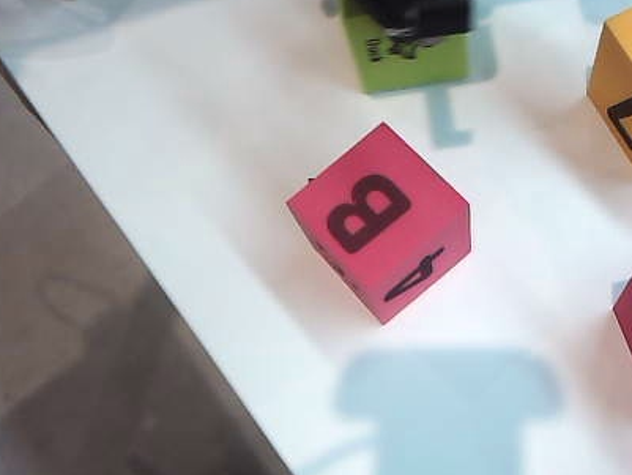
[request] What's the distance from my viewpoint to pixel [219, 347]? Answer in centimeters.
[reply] 31.9 cm.
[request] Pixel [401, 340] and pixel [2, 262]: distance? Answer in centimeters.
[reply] 112.4 cm.
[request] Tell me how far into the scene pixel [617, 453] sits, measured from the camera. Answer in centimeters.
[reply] 26.5 cm.
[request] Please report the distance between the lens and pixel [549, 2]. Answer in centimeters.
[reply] 34.6 cm.
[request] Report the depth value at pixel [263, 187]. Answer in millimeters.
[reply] 344 mm.
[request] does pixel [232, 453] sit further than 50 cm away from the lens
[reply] Yes.
